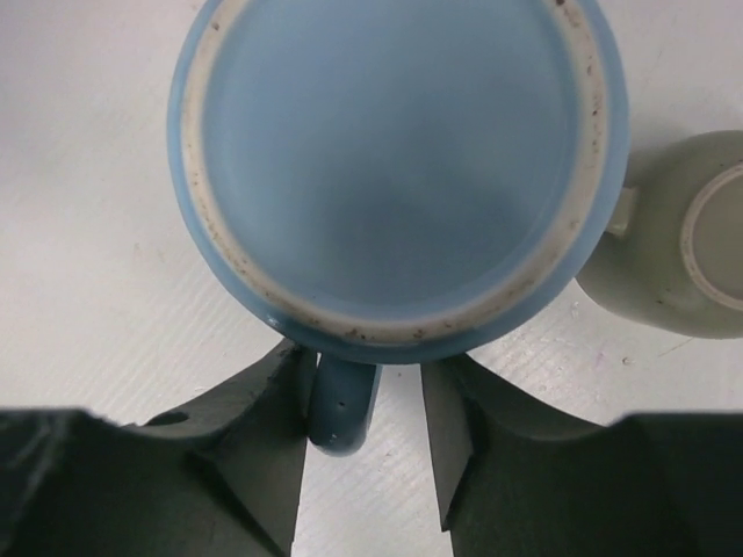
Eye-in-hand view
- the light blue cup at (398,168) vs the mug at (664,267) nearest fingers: The light blue cup.
